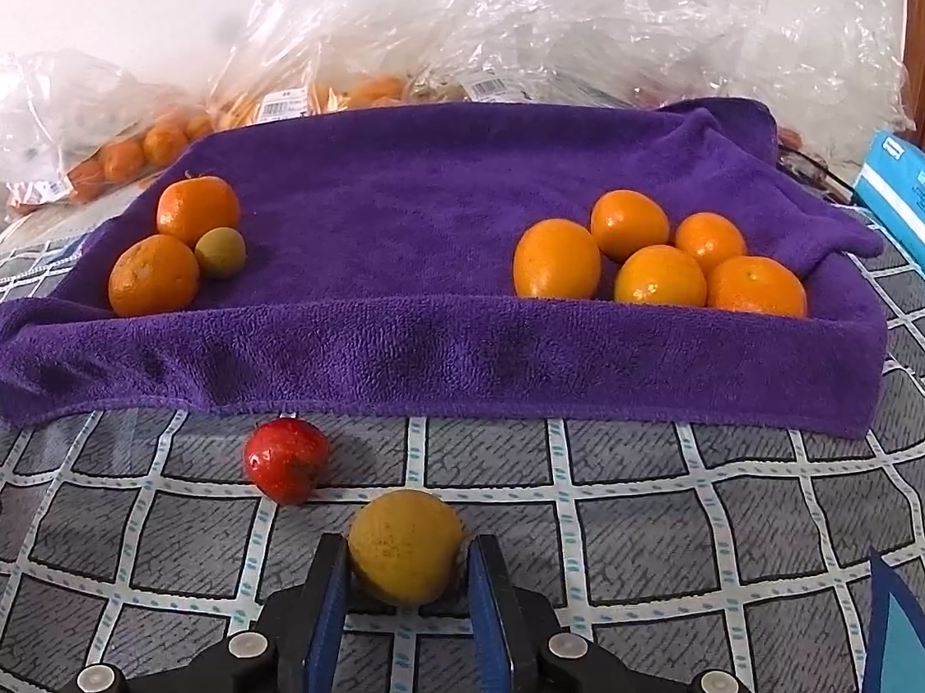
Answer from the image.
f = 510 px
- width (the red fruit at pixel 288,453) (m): 0.022
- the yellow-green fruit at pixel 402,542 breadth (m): 0.025
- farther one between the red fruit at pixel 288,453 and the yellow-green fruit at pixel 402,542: red fruit
